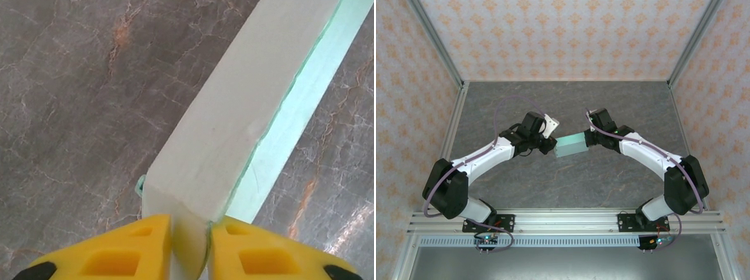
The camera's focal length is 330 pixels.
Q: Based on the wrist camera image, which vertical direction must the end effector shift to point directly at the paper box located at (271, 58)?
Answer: Up.
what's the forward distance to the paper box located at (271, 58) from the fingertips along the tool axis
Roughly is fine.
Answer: 3 centimetres.
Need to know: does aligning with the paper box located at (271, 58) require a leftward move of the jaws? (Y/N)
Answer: N.
